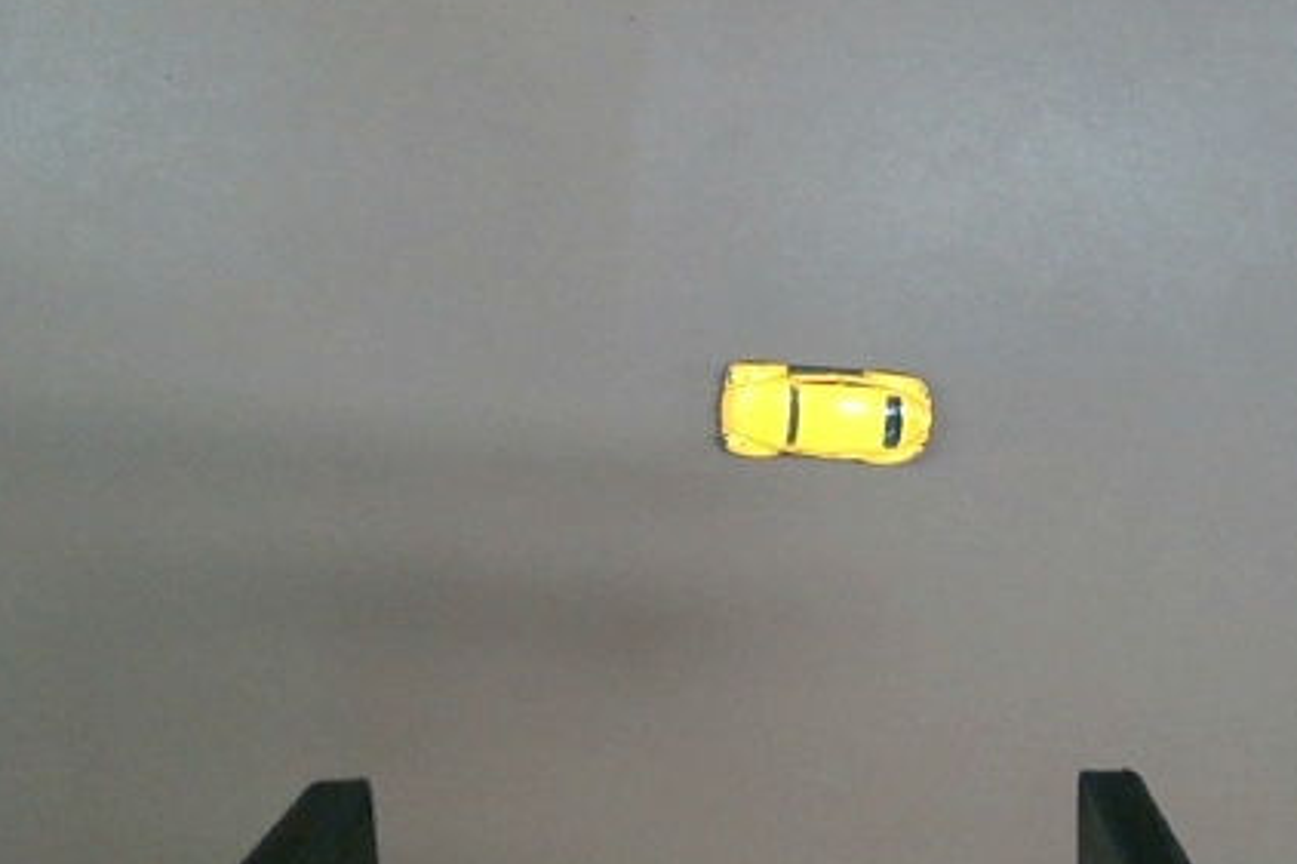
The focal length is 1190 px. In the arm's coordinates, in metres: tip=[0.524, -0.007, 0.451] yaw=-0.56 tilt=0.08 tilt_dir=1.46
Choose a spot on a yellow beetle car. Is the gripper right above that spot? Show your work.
Yellow beetle car: pixel (779, 407)
Where the gripper would land: (807, 440)
Offset right in the image ≈ -0.014 m
Offset up in the image ≈ 0.016 m
Image right, in the arm's axes = (cos(yaw), sin(yaw)) = (cos(-0.56), sin(-0.56)) = (0.847, -0.531)
Image up, in the arm's axes = (-sin(yaw), cos(yaw)) = (0.531, 0.847)
Move = offset right * image right + offset up * image up = -0.014 * (0.847, -0.531) + 0.016 * (0.531, 0.847) = (-0.003, 0.021) m
Target = tip + move = (0.524, -0.007) + (-0.003, 0.021) = (0.521, 0.014) m
Length of the move = sqrt((-0.003)^2 + 0.021^2) = 0.021 m
Lined up (within 0.02 m)? 0.021 >= 0.02, so no
